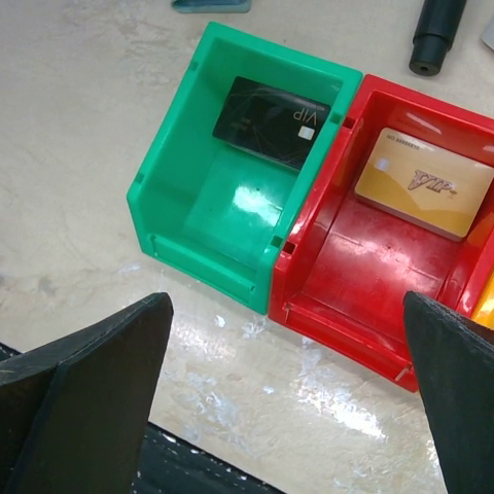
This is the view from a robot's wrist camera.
In photo terms, if a rope tied to the red bin seen at 348,265 is pulled leftwards, does the red bin seen at 348,265 move away from the centre or toward the centre?
A: toward the centre
B: away from the centre
=> A
For the slowest grab of the red bin seen at 348,265, should the gripper parked at the left or right edge of the picture be used?
A: right
B: left
=> B
